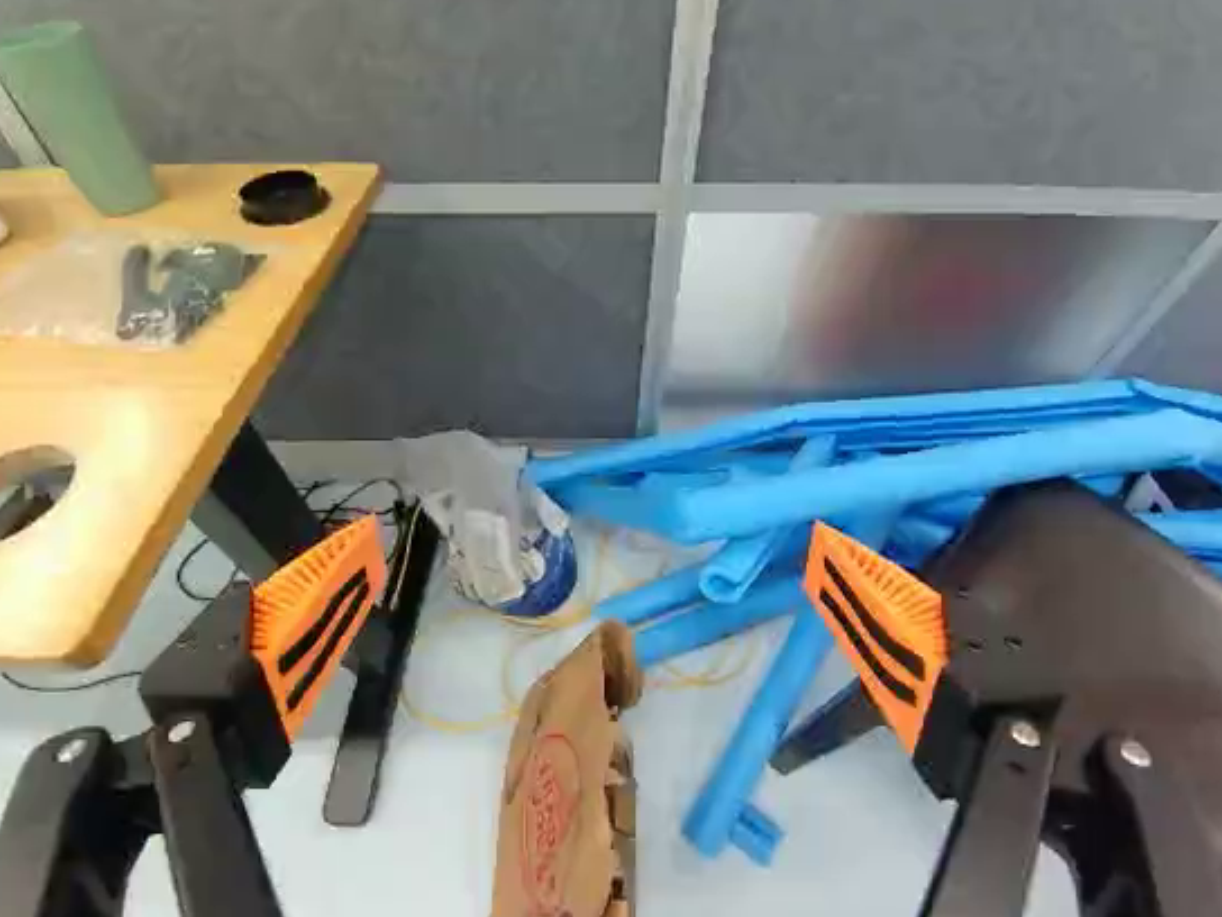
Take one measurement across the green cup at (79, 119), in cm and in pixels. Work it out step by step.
Physical size ≈ 7.5 cm
Opposite edges: (42, 139), (114, 102)
Apparent size = sqrt((114 - 42)^2 + (139 - 102)^2) = 81 px
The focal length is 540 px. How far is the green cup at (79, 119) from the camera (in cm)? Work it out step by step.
Distance from the camera = focal length * physical size / apparent size = 540 * 7.5 / 81 = 50.0 cm
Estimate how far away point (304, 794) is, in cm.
81.1
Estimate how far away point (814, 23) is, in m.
0.59
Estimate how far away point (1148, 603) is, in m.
0.56
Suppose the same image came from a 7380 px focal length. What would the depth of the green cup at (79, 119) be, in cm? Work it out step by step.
Distance from the camera = focal length * physical size / apparent size = 7380 * 7.5 / 81 = 683.3 cm
